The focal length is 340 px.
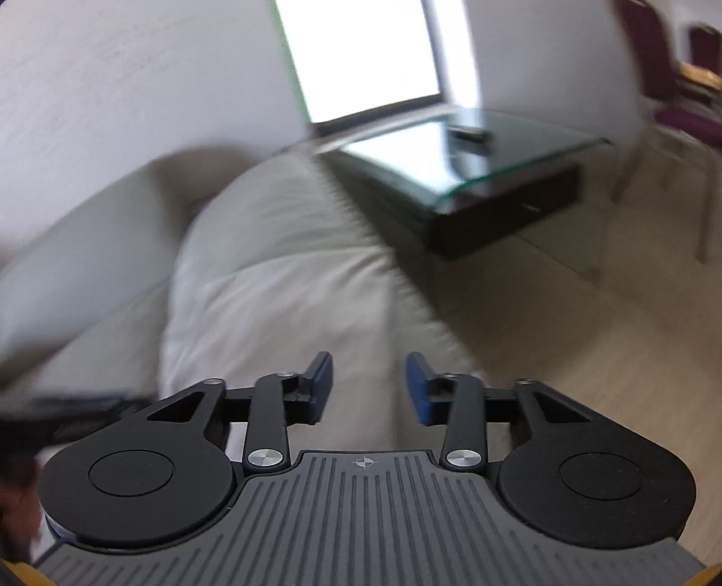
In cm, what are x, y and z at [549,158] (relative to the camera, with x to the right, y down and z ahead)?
(32.3, -24.9, 51.0)

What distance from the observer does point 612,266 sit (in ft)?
2.884

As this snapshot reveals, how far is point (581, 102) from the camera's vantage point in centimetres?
84.1

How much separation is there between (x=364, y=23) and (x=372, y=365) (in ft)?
2.617

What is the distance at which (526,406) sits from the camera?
0.077 m

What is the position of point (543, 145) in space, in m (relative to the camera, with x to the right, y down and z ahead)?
(0.335, -0.291, 0.543)

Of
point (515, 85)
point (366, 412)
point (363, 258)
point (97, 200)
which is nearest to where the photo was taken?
point (366, 412)

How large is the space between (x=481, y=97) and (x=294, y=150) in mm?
512

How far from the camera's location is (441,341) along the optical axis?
22.3 cm

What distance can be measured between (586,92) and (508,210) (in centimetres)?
80.1

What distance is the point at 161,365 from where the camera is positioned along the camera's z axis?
1.184 ft

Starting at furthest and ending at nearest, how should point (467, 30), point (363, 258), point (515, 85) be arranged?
point (515, 85)
point (467, 30)
point (363, 258)

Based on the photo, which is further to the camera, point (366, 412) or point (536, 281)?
point (536, 281)

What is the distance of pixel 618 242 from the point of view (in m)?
0.949

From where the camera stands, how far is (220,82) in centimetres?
53.2

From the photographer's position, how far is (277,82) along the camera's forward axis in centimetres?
57.6

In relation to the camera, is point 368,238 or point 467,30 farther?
point 467,30

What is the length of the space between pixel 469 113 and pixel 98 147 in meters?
0.876

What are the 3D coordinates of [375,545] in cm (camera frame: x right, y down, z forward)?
(0.1, 3.6, 4.0)

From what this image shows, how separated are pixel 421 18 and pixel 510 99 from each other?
33.4cm

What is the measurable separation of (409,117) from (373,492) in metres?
0.870

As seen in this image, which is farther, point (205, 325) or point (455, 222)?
point (455, 222)

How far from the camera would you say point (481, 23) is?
627 mm
